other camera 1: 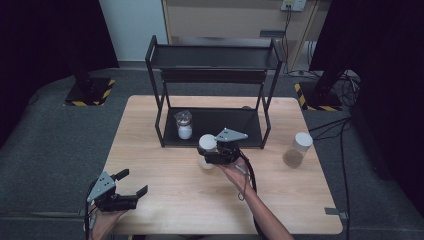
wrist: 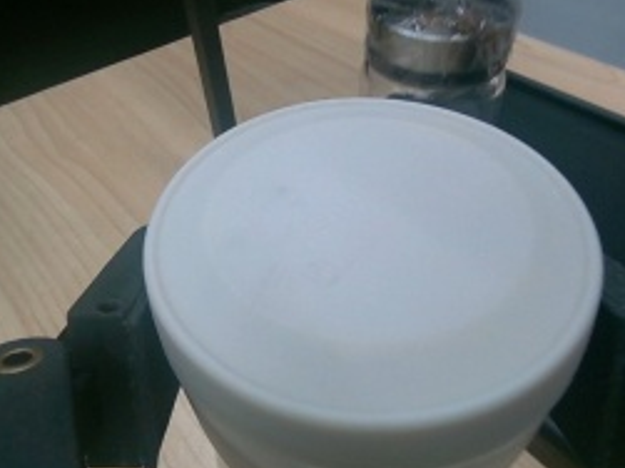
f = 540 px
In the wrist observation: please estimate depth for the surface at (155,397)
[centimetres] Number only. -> 7.7
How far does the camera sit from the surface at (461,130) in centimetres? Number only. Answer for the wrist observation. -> 8.8
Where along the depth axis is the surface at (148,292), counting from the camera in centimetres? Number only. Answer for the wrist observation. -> 7.0
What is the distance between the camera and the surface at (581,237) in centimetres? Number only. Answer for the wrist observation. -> 7.2
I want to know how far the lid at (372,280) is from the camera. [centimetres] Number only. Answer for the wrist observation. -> 6.8
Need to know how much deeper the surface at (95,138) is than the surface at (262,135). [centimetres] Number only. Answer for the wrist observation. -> 28.5
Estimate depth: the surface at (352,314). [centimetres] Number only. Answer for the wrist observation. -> 6.5
